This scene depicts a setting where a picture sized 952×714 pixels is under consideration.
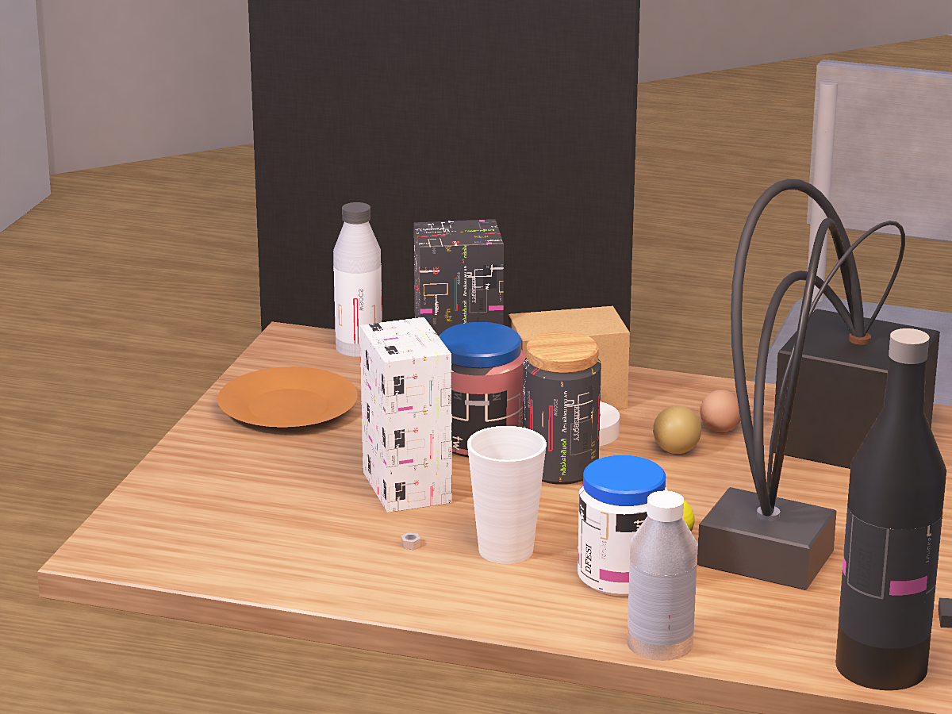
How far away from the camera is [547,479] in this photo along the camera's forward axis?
7.329 ft

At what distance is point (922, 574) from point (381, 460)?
0.548 m

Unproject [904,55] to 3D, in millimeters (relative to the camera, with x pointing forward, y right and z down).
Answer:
(6438, 1183, -833)

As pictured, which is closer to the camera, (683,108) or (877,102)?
(877,102)

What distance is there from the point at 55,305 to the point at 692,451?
277.1cm

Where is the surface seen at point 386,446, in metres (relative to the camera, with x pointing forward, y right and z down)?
(2.158, -0.083, 0.083)

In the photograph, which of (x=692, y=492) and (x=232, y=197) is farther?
(x=232, y=197)

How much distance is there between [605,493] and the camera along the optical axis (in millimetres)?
2008

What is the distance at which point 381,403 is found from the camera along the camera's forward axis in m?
2.153

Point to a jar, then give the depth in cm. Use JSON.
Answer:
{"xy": [483, 379], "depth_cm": 224.8}

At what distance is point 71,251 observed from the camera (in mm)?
5117

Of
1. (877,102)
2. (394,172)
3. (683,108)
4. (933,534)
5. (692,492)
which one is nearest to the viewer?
(933,534)

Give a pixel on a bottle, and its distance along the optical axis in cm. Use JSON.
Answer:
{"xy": [662, 581], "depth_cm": 192.1}

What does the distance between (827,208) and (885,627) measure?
0.469 metres

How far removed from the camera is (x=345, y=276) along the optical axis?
8.109 feet

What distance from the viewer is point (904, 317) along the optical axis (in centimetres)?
364.8

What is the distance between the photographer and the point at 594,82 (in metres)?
4.196

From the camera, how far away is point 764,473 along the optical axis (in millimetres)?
2034

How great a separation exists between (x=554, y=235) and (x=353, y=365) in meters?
1.888
